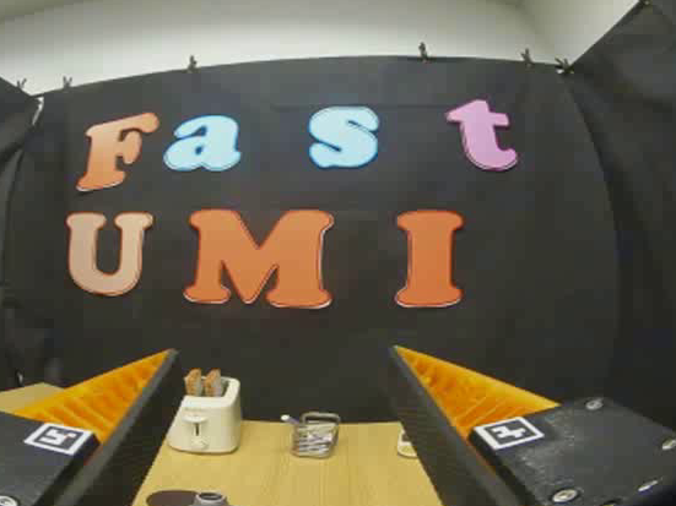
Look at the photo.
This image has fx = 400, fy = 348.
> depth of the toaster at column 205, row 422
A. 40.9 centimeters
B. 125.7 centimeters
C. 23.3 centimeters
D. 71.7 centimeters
D
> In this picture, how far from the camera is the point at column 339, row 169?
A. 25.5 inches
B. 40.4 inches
B
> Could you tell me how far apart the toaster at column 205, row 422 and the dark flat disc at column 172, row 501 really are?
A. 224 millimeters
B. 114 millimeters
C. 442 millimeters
A
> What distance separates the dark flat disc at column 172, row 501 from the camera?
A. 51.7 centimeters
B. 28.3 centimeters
A
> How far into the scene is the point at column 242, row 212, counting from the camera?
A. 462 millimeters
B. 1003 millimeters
B
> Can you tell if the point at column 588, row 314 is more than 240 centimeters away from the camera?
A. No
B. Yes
A
